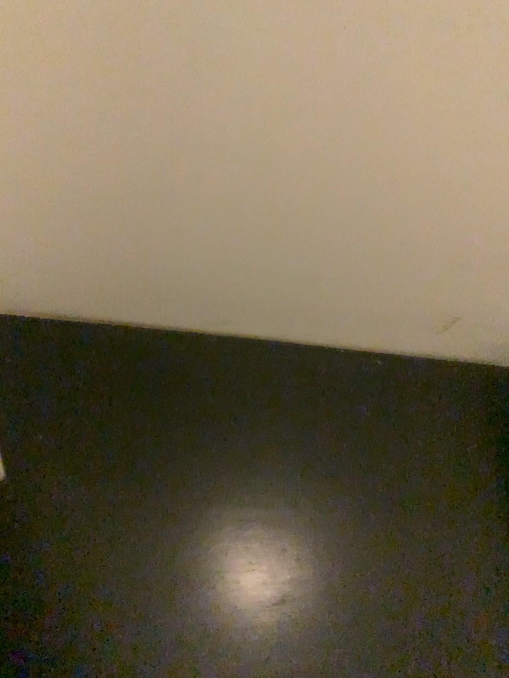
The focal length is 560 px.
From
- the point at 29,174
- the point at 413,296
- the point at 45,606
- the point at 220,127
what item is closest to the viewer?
the point at 220,127

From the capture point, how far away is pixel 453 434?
1.38m

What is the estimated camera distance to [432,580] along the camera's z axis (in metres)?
1.17

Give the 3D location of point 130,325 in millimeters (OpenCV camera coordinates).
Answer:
(-288, -15, 1303)

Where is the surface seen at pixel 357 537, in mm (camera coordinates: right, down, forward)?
(220, 434, 1181)

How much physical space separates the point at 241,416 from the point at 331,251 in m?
0.43

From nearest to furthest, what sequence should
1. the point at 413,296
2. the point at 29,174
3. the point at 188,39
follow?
the point at 188,39 < the point at 29,174 < the point at 413,296

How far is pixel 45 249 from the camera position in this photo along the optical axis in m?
1.06

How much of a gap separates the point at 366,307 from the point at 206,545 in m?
0.61

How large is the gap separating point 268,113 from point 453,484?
0.94 metres

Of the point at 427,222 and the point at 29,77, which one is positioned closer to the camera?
the point at 29,77

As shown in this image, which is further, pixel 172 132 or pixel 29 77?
pixel 172 132

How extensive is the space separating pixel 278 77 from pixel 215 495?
0.80 meters

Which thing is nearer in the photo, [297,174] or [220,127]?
[220,127]

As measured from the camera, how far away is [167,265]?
1.12 metres

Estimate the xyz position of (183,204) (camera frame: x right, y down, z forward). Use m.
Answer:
(-0.12, -0.22, 0.98)

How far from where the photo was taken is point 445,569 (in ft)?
3.91

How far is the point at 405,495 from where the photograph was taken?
4.13 feet

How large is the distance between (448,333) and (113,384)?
807 mm

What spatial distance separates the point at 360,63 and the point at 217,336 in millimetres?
734

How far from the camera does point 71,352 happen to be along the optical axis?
1.24 metres

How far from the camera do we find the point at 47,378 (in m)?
1.20

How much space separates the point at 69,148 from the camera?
866 mm
